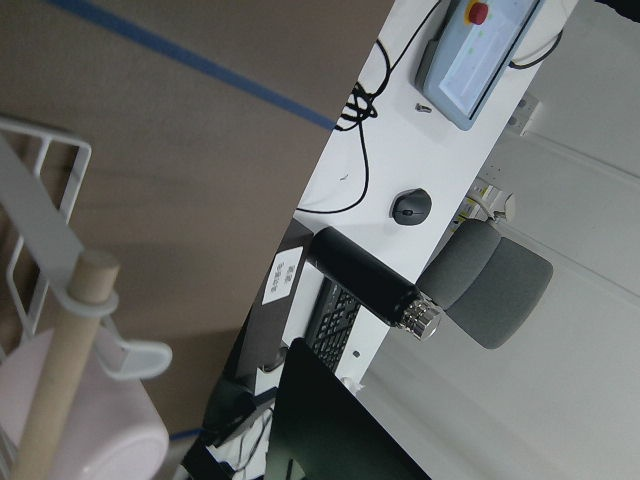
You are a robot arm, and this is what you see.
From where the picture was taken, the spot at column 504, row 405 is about two hundred twenty-three centimetres away.
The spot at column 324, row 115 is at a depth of forty-five centimetres.
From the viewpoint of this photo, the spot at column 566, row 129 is two hundred eight centimetres away.
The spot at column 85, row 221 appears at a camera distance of thirty-three centimetres.
